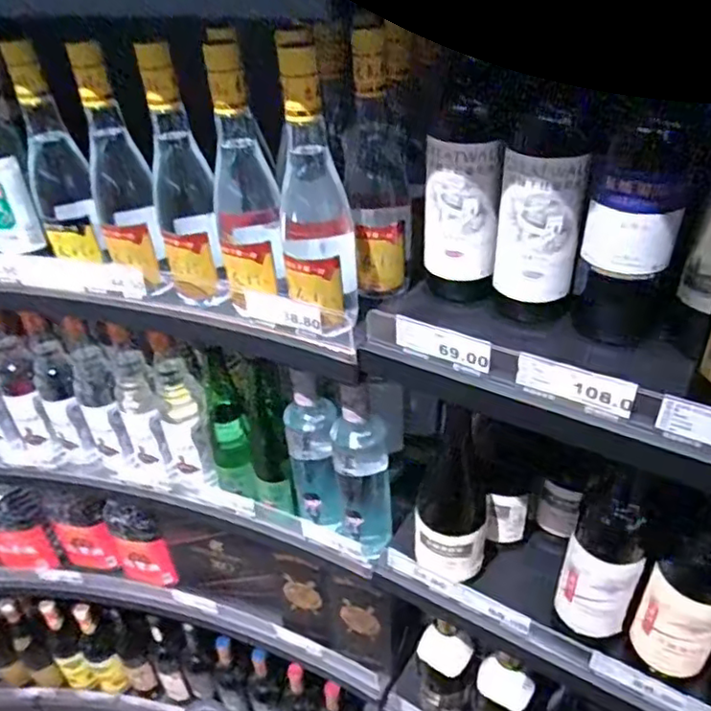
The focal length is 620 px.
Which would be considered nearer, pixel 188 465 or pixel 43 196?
pixel 43 196

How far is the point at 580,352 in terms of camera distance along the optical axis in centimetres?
61.2

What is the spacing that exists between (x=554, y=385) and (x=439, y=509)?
278 millimetres

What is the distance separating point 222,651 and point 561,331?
94.9 cm

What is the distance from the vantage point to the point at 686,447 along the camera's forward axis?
1.551 feet

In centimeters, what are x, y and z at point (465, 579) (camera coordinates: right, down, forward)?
(13.2, 27.0, 75.3)

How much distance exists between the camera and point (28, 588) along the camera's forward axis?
1.256 meters

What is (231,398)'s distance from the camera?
854mm

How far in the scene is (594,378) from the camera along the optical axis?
19.19 inches

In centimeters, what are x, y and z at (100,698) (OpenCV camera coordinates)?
(-57.8, 77.5, 141.2)

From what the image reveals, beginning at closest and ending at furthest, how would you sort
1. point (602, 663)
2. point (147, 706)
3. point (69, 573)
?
point (602, 663), point (69, 573), point (147, 706)

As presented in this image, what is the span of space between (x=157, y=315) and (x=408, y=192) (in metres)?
0.349

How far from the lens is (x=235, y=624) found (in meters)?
1.136

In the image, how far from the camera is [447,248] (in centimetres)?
61.6

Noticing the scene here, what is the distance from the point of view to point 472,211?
0.583 meters

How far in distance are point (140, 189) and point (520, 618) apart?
659 mm

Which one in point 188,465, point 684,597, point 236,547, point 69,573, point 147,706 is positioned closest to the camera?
point 684,597

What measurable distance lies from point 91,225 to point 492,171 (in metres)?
0.455

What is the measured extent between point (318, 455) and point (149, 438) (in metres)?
0.282

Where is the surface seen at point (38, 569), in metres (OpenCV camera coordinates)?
(-0.617, 0.417, 1.215)

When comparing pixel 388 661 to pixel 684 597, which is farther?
pixel 388 661

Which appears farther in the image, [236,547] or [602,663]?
[236,547]

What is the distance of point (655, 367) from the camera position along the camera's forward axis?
1.892 feet
